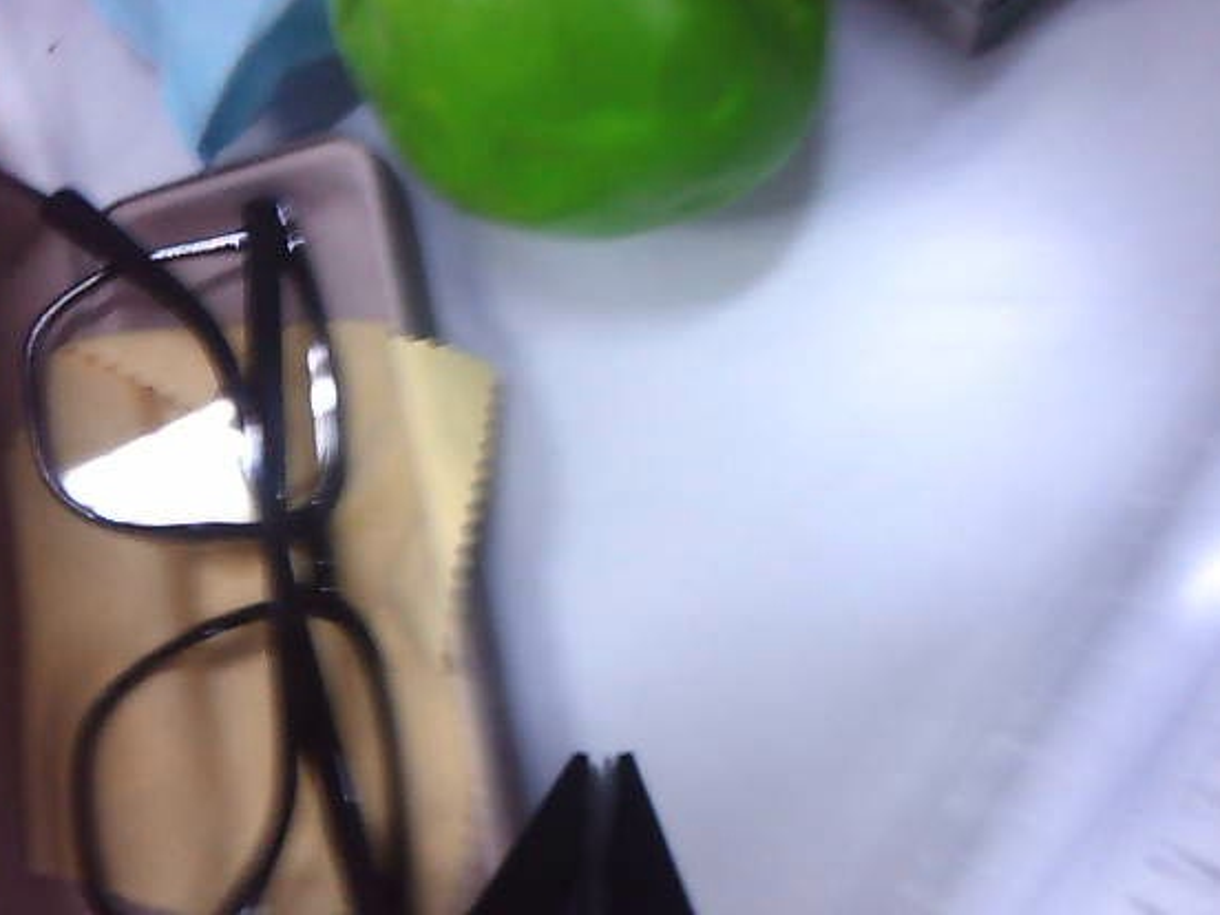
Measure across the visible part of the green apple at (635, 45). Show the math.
Real span ≈ 7.4 cm
Edges: (339, 45), (825, 45)
Span in pixels = 825 - 339 = 486 px
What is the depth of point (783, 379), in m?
0.189
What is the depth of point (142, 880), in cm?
17.9
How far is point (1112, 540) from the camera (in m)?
0.172
